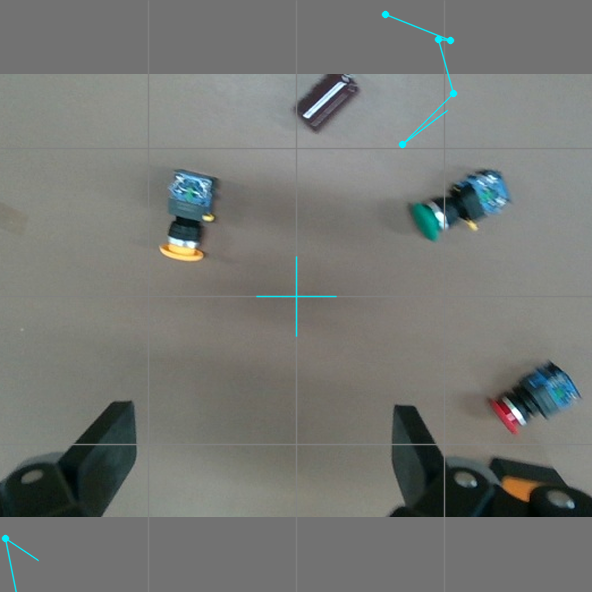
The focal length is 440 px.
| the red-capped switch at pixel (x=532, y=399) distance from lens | 44 centimeters |
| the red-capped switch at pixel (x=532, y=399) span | 8 centimeters |
